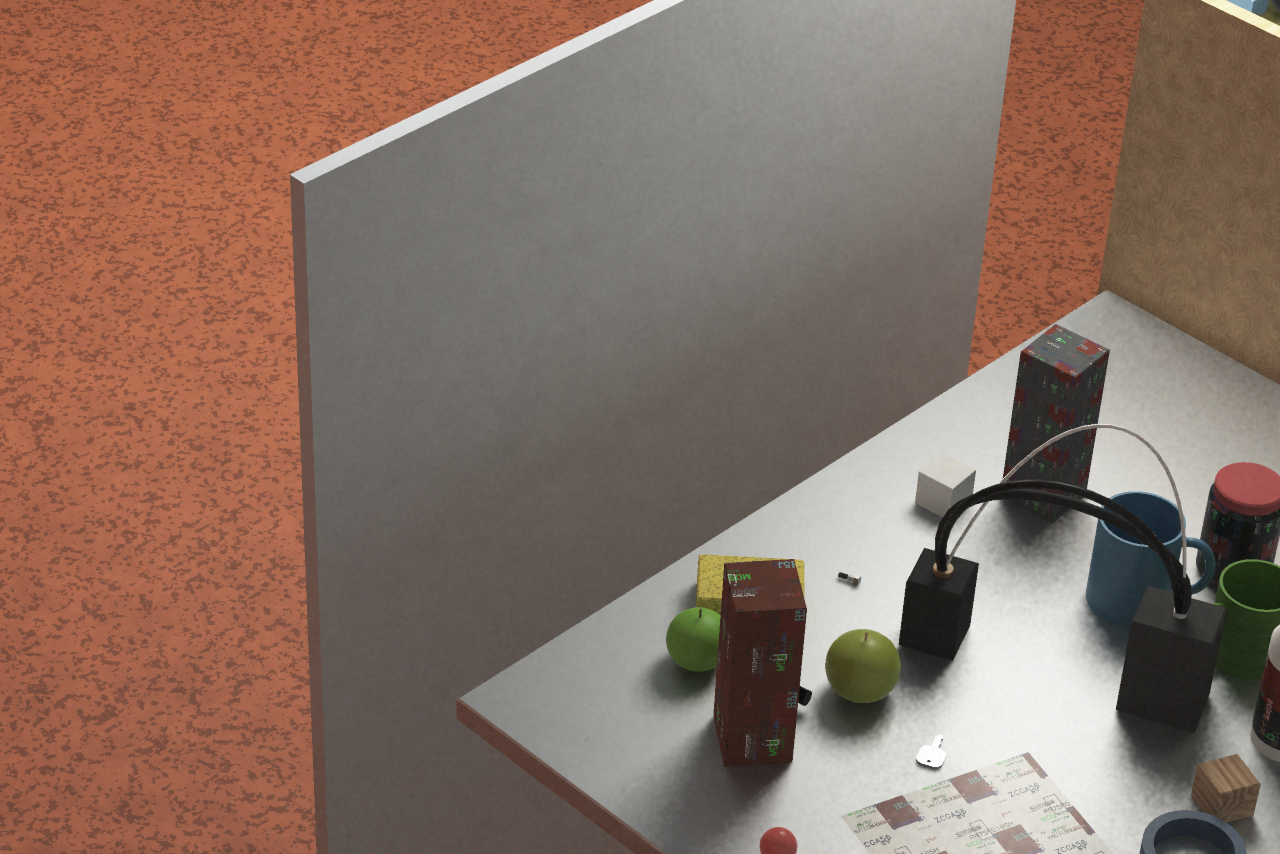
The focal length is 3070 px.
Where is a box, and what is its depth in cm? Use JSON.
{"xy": [1053, 409], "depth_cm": 319.1}
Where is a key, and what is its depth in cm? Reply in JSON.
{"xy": [932, 755], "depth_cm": 298.2}
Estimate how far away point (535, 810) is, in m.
3.622
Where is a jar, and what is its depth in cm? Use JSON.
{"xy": [1241, 516], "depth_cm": 313.3}
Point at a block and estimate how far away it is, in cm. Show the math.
Position in the image: (944, 484)
Edge pixels: (931, 511), (956, 460)
Apparent size = √((956 - 931)² + (511 - 460)²) = 57 px
Real size ≈ 6.1 cm
Distance from the camera = focal length · real size / apparent size = 3070 · 6.1 / 57 = 328.5 cm
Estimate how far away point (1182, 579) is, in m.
2.945
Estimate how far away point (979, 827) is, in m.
2.912
